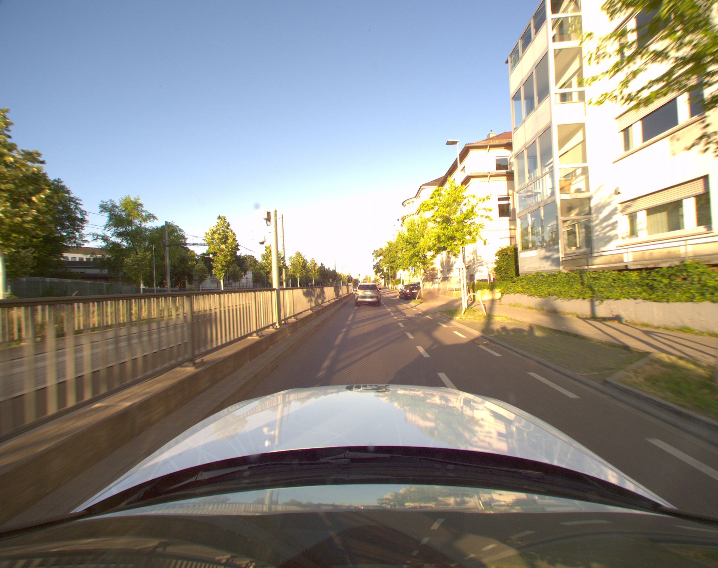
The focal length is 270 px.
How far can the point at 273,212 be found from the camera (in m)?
7.03

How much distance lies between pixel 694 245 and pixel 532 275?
6034 mm

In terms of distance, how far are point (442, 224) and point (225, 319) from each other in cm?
1095

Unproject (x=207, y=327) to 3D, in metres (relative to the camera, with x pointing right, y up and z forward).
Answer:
(-2.31, -0.65, 3.97)

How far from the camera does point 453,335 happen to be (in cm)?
771

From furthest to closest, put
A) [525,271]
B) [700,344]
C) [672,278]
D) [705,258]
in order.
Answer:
[525,271] → [705,258] → [672,278] → [700,344]

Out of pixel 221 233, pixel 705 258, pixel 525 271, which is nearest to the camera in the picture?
pixel 705 258

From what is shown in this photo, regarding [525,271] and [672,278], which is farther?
[525,271]

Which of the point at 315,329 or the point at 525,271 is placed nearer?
the point at 315,329

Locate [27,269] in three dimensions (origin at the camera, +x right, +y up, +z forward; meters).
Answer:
(-22.95, 0.88, 18.31)

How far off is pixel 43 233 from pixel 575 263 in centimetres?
1710

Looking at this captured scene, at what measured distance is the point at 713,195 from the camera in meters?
6.94

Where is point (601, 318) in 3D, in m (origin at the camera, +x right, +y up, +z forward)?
(7.24, -1.09, 8.19)

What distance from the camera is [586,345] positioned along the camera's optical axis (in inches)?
228

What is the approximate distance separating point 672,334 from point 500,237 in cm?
1794

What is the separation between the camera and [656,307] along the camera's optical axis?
6.60 metres

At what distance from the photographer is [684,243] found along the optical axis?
7.66m

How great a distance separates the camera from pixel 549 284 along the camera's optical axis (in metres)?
10.9

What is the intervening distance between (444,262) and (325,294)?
21004mm

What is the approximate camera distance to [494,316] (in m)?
10.3

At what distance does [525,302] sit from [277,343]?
11.1 meters

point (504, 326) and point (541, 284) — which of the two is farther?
point (541, 284)

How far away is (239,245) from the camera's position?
61.8ft
